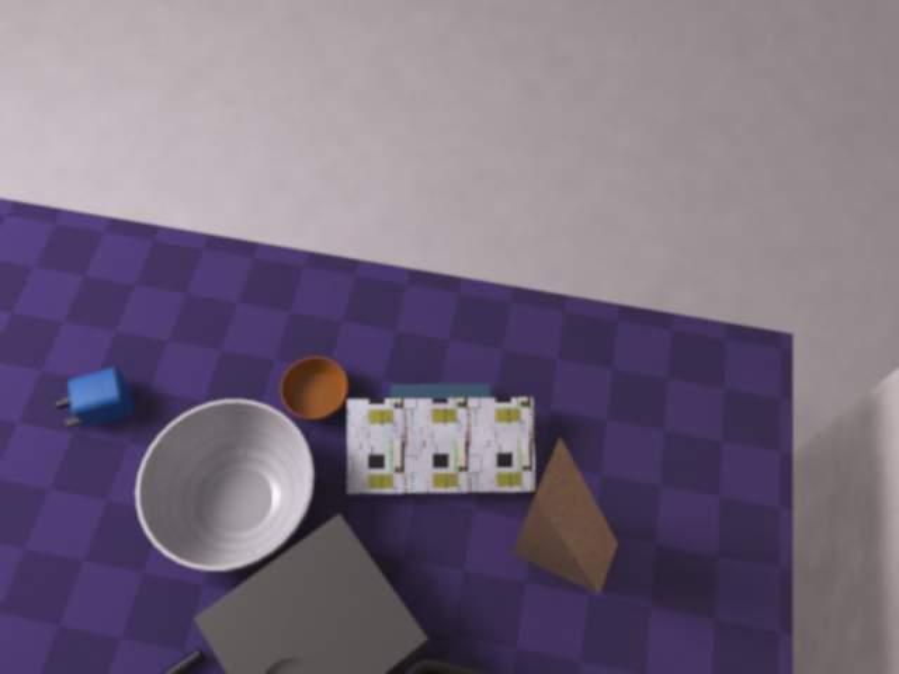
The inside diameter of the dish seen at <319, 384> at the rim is 5.8 cm.
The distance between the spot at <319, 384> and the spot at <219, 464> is 11.4 cm.
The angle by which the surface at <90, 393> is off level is 0 deg.
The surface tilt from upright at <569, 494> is 24 deg.
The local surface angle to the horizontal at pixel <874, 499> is 90 deg.
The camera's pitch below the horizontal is 64 deg.
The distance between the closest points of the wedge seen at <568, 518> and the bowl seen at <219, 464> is 16.9 cm.
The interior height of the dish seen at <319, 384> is 2.0 cm.
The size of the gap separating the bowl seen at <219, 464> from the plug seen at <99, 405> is 6.6 cm.
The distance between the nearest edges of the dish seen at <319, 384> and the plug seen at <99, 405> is 13.7 cm.
